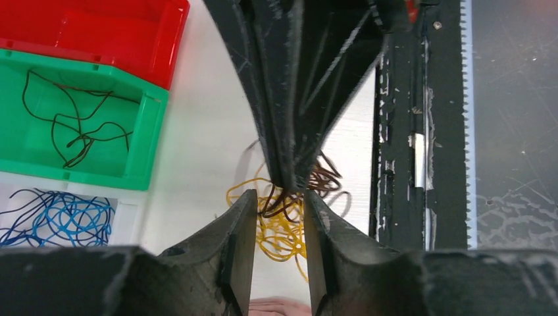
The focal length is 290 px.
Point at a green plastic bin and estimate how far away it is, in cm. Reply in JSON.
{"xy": [115, 166], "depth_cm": 34.3}
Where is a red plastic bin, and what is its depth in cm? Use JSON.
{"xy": [119, 33], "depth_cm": 37.2}
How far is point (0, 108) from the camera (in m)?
0.308
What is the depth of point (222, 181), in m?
0.352
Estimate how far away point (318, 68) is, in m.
0.109
